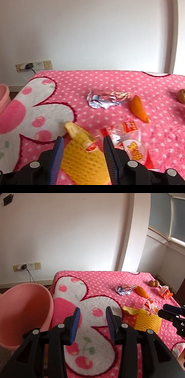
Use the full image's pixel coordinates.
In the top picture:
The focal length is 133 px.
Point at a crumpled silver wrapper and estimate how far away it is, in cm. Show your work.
Location: (105, 98)
Endpoints: (86, 98), (124, 100)
Apparent size = sqrt((124 - 86)^2 + (100 - 98)^2) = 38 px
True size: about 8.1 cm
Depth = focal length * true size / apparent size = 133 * 8.1 / 38 = 28.3 cm
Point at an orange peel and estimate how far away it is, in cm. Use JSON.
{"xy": [139, 108], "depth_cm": 22.7}
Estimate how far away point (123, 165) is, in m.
0.079
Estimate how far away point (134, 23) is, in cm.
73.7
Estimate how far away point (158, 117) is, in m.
0.227
